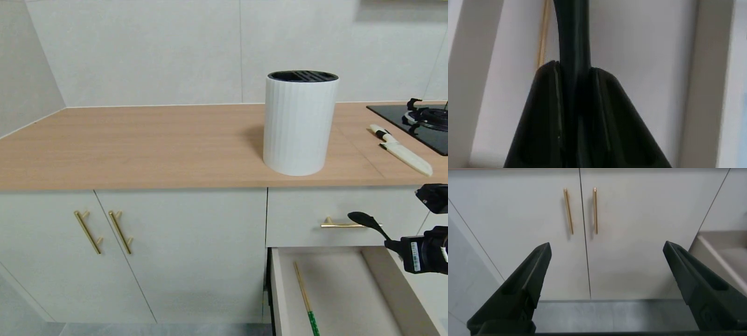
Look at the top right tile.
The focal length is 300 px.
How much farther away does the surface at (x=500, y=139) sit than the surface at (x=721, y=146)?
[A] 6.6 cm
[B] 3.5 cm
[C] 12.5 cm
[C] 12.5 cm
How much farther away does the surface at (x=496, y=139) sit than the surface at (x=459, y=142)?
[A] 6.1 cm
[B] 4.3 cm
[A] 6.1 cm
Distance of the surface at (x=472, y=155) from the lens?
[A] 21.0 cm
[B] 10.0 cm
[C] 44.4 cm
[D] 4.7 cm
[C] 44.4 cm
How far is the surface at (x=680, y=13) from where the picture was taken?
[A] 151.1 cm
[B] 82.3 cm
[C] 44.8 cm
[C] 44.8 cm
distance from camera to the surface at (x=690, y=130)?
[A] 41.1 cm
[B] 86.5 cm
[A] 41.1 cm
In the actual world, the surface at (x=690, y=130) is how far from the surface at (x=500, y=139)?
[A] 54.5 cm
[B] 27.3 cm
[B] 27.3 cm
